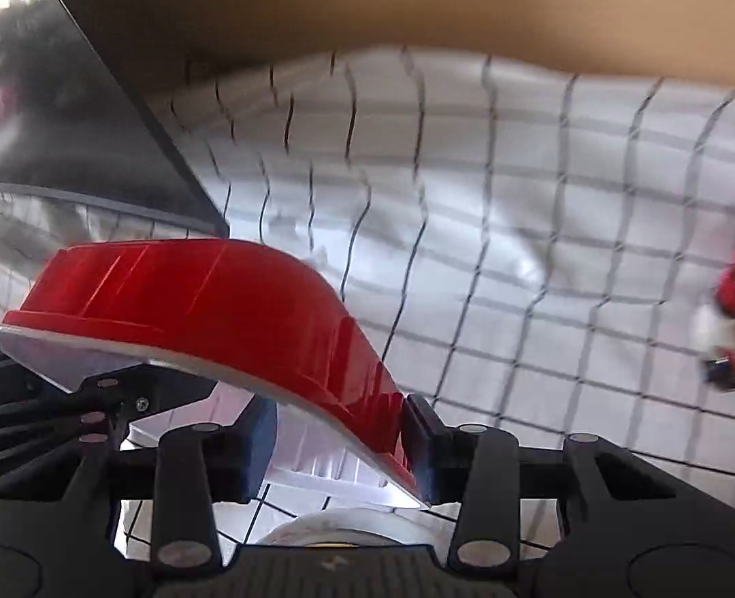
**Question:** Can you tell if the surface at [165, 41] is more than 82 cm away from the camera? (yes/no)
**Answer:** No

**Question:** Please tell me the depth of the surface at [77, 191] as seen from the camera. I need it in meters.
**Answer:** 0.398 m

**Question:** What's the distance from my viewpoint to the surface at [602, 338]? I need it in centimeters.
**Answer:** 34.2 cm

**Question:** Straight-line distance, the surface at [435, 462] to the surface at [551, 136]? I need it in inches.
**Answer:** 10.7 in

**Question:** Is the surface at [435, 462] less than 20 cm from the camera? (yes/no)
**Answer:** Yes

